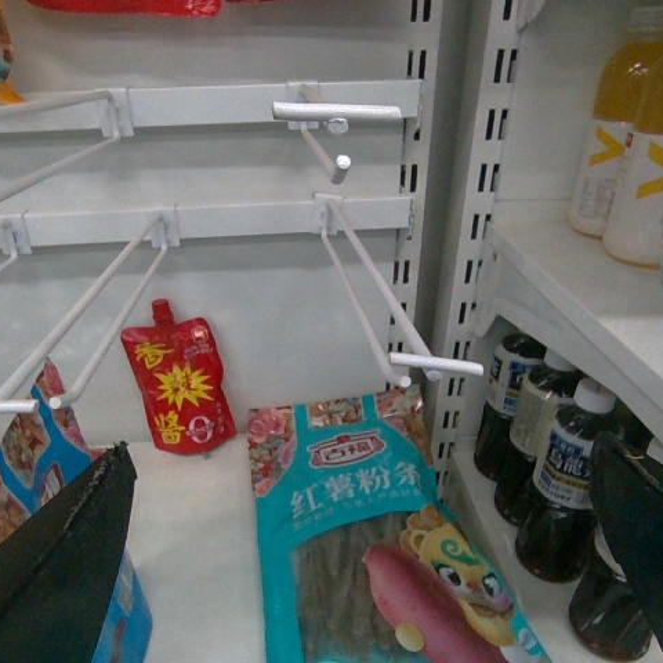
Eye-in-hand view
(1) From what the wrist cam shows, up or down to be dead-on the teal sweet-potato noodle packet?
(1) up (2) down
Solution: 2
(2) Left or right of the claw is the teal sweet-potato noodle packet?
(1) left (2) right
Solution: 2
(3) How much reach is still needed along the approach axis to get level with the teal sweet-potato noodle packet?
(1) 13.6 centimeters (2) 22.2 centimeters
Solution: 2
